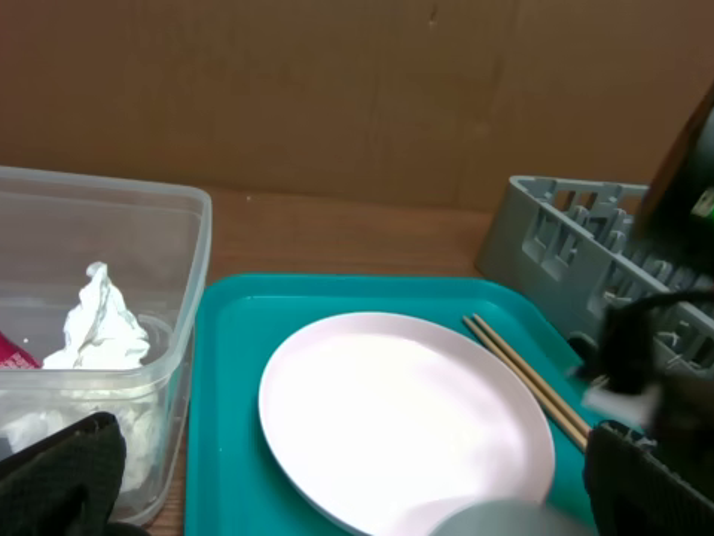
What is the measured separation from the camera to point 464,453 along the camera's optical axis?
0.991ft

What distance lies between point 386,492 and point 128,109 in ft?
1.575

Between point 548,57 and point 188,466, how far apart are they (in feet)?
1.915

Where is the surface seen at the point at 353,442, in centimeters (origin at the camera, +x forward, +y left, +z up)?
(29.5, 0.2, -10.7)

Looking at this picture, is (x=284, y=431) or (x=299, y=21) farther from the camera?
(x=299, y=21)

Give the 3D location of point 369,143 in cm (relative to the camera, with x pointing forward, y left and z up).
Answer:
(60.0, -1.5, 15.4)

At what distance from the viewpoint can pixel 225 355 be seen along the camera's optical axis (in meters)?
0.346

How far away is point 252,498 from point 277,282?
0.632 feet

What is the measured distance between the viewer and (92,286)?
0.282 meters

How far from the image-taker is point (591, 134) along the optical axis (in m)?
0.651

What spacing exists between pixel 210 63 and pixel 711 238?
1.667 feet

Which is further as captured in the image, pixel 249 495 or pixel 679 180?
pixel 249 495

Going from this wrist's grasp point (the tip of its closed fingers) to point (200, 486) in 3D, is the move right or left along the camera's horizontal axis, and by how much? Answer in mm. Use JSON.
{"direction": "left", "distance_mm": 80}

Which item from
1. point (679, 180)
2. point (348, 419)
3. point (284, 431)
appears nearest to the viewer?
point (679, 180)

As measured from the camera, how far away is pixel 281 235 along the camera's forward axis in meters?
0.517

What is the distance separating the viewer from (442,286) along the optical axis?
1.502 ft

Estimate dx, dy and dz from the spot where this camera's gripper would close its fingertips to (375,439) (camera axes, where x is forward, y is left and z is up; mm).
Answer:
(205, -13, -73)

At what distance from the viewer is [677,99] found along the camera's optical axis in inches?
25.44

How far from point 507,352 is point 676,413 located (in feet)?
0.634

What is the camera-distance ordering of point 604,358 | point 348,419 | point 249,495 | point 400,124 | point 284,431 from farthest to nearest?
1. point 400,124
2. point 348,419
3. point 284,431
4. point 249,495
5. point 604,358

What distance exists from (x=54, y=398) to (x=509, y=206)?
0.429m

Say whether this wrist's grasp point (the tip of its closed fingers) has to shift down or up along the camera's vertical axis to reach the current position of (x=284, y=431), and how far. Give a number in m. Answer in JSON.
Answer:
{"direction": "down", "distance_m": 0.063}

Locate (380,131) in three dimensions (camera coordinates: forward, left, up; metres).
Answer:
(0.594, -0.028, 0.167)

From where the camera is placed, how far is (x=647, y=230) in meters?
0.149

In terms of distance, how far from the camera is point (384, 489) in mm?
271

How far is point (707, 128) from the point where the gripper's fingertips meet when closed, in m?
0.128
